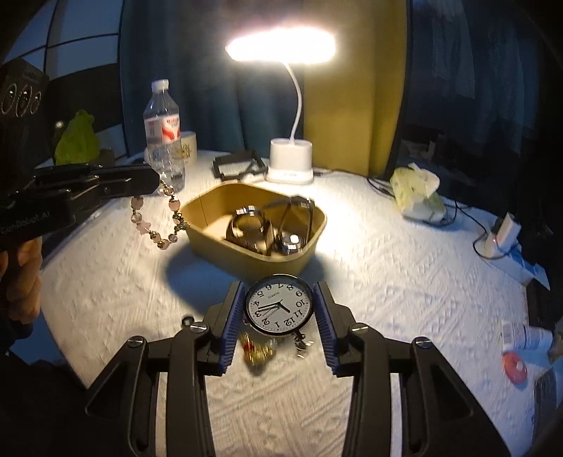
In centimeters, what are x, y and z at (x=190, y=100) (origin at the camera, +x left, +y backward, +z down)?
(26.3, -51.4, -39.2)

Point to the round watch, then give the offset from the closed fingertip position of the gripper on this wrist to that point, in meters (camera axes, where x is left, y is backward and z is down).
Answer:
(279,304), offset (0.001, 0.016, 0.003)

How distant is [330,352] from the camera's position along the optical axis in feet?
0.246

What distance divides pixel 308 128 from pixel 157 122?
0.331 meters

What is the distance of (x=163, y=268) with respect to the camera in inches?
9.33

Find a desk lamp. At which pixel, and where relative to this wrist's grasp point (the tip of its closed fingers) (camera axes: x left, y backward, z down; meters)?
[290, 158], offset (-0.023, -0.313, -0.194)

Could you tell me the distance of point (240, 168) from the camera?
497 mm

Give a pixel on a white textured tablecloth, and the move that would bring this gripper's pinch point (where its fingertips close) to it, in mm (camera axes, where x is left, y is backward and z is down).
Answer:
(387, 281), offset (-127, -100, 22)

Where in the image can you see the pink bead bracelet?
[158, 220]

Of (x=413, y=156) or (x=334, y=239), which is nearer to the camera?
(x=334, y=239)

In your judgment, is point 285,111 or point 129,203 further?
point 285,111

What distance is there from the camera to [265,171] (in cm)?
42.6

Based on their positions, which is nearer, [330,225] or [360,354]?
[360,354]

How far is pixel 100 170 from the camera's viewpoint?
100 mm

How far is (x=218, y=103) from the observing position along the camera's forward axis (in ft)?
1.605

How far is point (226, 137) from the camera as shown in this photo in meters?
0.556

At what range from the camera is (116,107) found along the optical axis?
19.69 inches

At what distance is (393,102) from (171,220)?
473 mm

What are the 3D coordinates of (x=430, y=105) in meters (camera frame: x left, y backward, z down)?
(-0.347, -0.340, -0.292)

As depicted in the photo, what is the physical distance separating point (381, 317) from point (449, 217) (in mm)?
318

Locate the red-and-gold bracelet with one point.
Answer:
[259,350]

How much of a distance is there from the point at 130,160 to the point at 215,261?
579mm
